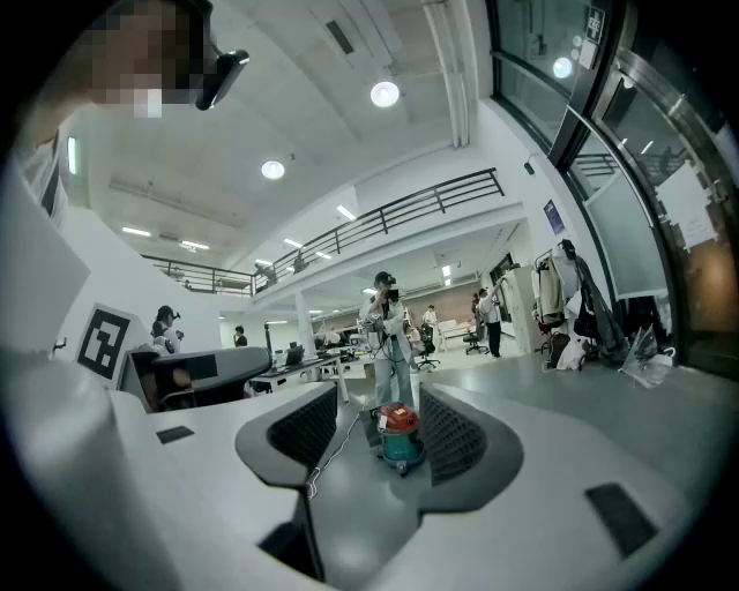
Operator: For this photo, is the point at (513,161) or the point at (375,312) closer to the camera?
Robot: the point at (375,312)
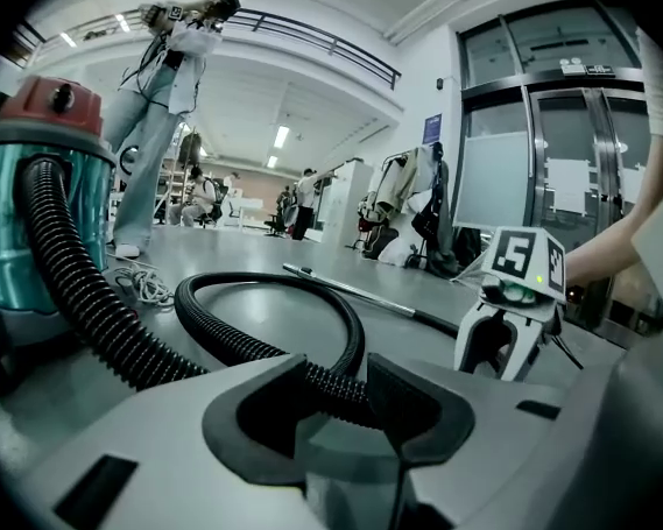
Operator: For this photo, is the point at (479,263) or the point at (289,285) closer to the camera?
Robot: the point at (289,285)
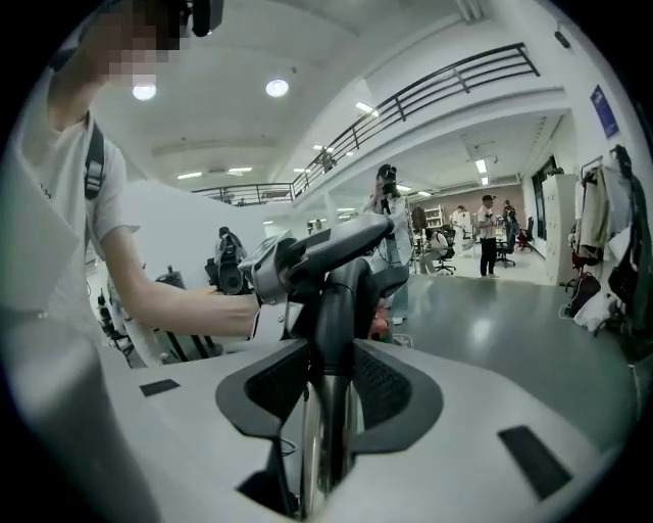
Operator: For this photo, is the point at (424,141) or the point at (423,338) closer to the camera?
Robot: the point at (423,338)
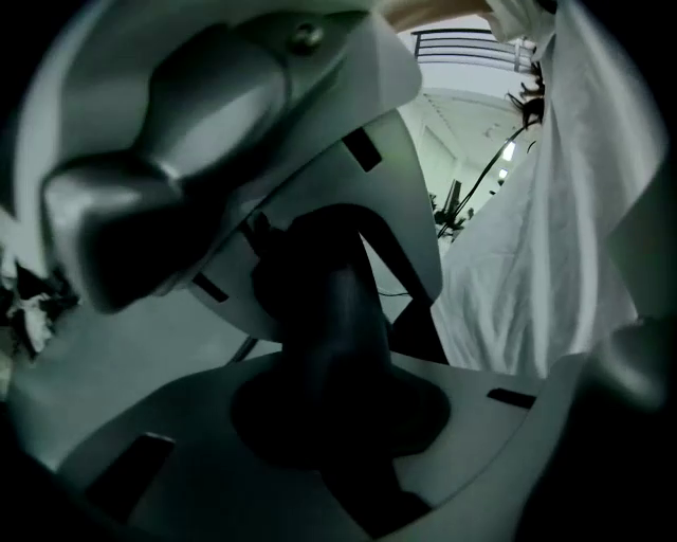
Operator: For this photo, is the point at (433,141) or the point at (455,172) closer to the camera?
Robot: the point at (433,141)
